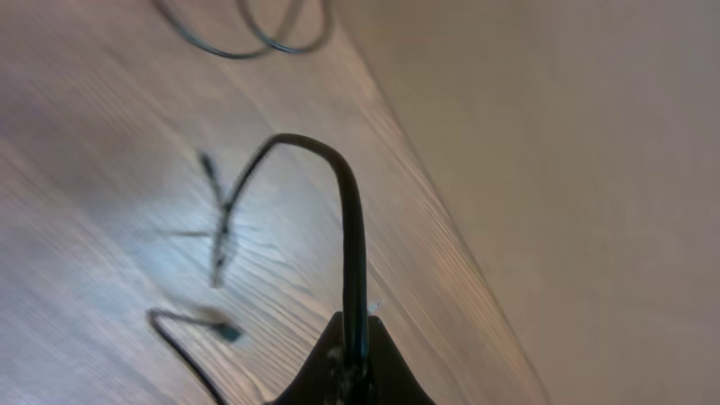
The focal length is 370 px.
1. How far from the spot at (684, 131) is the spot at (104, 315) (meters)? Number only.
0.560
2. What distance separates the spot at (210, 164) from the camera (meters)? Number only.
0.412
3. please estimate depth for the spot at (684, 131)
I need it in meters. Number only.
0.301
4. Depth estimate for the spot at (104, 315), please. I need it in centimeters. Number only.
36.4
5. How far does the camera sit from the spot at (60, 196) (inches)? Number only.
13.4
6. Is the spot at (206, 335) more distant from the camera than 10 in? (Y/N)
Y
